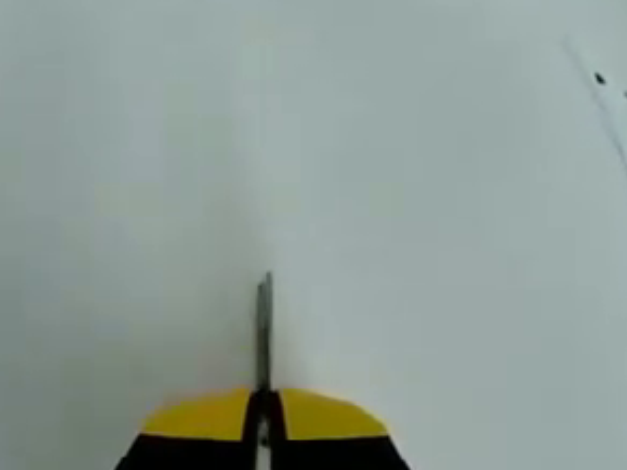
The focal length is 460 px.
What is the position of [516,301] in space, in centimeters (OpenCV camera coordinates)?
(8.2, 2.8, 16.9)

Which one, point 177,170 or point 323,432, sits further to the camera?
point 177,170

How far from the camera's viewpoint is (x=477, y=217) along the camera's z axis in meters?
0.17

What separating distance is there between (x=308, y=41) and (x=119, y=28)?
0.250 feet

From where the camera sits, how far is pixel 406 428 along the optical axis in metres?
0.14

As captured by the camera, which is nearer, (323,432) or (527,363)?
(323,432)

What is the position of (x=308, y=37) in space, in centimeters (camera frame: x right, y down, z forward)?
(-0.1, -8.1, 17.4)

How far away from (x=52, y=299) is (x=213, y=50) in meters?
0.11

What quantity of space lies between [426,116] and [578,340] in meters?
0.12

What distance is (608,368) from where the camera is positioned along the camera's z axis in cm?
17.8

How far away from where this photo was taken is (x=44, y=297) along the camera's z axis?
11.6 centimetres

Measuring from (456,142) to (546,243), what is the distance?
61mm

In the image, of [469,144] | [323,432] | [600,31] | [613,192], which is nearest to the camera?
[323,432]

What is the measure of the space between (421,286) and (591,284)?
3.93 inches

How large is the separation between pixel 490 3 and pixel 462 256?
16.2cm

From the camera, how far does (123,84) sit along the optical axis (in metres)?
0.14

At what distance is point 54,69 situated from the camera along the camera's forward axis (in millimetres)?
136

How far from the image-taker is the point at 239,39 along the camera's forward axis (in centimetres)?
16.4

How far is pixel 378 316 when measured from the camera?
14.8cm

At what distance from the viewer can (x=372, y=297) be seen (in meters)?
0.15

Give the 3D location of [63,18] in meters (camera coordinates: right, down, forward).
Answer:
(-0.096, -0.084, 0.143)

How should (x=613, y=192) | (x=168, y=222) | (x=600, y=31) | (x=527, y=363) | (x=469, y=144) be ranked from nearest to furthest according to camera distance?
(x=168, y=222) → (x=527, y=363) → (x=469, y=144) → (x=613, y=192) → (x=600, y=31)
